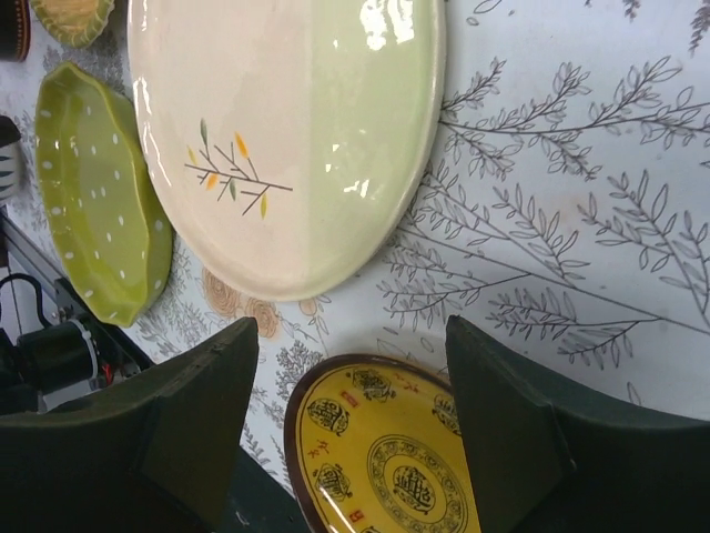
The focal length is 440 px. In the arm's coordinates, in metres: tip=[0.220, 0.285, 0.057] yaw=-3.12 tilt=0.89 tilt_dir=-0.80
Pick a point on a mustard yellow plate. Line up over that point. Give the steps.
Mustard yellow plate: pixel (375, 458)
Spot straight below the gripper: (421, 296)
Error right in the picture ≈ -0.022 m
Error up in the picture ≈ -0.089 m
Picture right, in the arm's axes = (cos(yaw), sin(yaw)) = (cos(-3.12), sin(-3.12)) = (-1.000, -0.022)
Picture up, in the arm's axes = (-sin(yaw), cos(yaw)) = (0.022, -1.000)
Move = error right × picture right + error up × picture up = -0.022 × (-1.000, -0.022) + (-0.089) × (0.022, -1.000) = (0.020, 0.089) m
Target = tip + move = (0.220, 0.285) + (0.020, 0.089) = (0.240, 0.374) m
Length of the move = √(0.020² + 0.089²) = 0.091 m
Lined up before the move (within 0.02 m)? 0.091 ≥ 0.02, so no
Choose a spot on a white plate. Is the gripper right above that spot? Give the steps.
White plate: pixel (286, 113)
Spot straight below the gripper: (421, 296)
Error right in the picture ≈ -0.067 m
Error up in the picture ≈ 0.075 m
Picture right, in the arm's axes = (cos(yaw), sin(yaw)) = (cos(-3.12), sin(-3.12)) = (-1.000, -0.022)
Picture up, in the arm's axes = (-sin(yaw), cos(yaw)) = (0.022, -1.000)
Move = error right × picture right + error up × picture up = -0.067 × (-1.000, -0.022) + 0.075 × (0.022, -1.000) = (0.069, -0.074) m
Target = tip + move = (0.220, 0.285) + (0.069, -0.074) = (0.289, 0.211) m
Length of the move = √(0.069² + (-0.074)²) = 0.101 m
Lined up (within 0.02 m)? 0.101 ≥ 0.02, so no
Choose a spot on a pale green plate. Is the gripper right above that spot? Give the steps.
Pale green plate: pixel (112, 235)
Spot straight below the gripper: (421, 296)
Error right in the picture ≈ -0.277 m
Error up in the picture ≈ -0.005 m (measured parallel to the ground, though from here the point appears above the landing spot)
Picture right, in the arm's axes = (cos(yaw), sin(yaw)) = (cos(-3.12), sin(-3.12)) = (-1.000, -0.022)
Picture up, in the arm's axes = (-sin(yaw), cos(yaw)) = (0.022, -1.000)
Move = error right × picture right + error up × picture up = -0.277 × (-1.000, -0.022) + (-0.005) × (0.022, -1.000) = (0.277, 0.011) m
Target = tip + move = (0.220, 0.285) + (0.277, 0.011) = (0.497, 0.296) m
Length of the move = √(0.277² + 0.011²) = 0.277 m
Lined up (within 0.02 m)? 0.277 ≥ 0.02, so no
